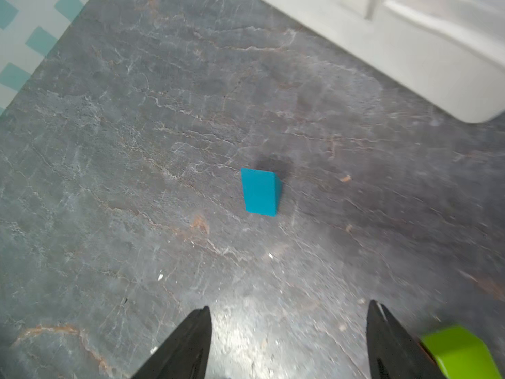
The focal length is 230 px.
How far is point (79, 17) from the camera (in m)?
0.29
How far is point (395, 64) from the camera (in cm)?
18.7
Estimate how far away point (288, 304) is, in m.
0.19
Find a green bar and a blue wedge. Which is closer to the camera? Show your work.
Green bar: pixel (469, 361), depth ≈ 13.8 cm
Blue wedge: pixel (260, 192), depth ≈ 19.1 cm
Comparison: 13.8 < 19.1
Answer: green bar
